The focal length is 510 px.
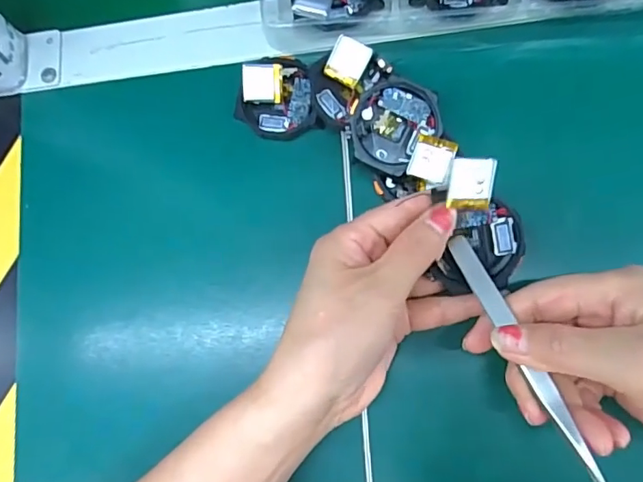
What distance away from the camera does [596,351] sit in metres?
0.199

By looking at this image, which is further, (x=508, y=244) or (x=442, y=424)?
(x=442, y=424)

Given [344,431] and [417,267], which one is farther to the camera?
[344,431]

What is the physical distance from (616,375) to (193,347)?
0.694 feet

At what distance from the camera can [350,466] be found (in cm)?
27.1

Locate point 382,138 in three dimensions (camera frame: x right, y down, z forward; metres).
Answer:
(0.034, -0.057, 0.282)

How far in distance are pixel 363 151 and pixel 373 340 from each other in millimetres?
106

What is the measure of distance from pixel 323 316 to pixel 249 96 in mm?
150

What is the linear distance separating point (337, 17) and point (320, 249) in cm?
14.7

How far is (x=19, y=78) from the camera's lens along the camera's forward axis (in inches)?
13.23

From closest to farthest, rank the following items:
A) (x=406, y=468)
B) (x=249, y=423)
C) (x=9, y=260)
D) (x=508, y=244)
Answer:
(x=249, y=423), (x=508, y=244), (x=406, y=468), (x=9, y=260)

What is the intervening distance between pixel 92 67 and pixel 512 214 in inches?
11.00

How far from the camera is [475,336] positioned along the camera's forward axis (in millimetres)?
239

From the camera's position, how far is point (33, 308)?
0.316 metres

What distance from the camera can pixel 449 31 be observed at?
30.3 cm

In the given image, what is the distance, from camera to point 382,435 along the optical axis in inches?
10.75

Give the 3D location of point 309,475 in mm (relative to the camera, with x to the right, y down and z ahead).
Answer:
(-6, 124, 269)

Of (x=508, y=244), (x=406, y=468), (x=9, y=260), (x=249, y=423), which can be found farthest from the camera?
(x=9, y=260)

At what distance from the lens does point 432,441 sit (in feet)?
0.887

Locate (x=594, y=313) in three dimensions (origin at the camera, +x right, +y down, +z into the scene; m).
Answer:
(0.117, 0.031, 0.218)

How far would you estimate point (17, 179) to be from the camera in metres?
0.331

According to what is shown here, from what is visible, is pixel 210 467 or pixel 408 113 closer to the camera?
pixel 210 467

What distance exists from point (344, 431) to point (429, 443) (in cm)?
4.5
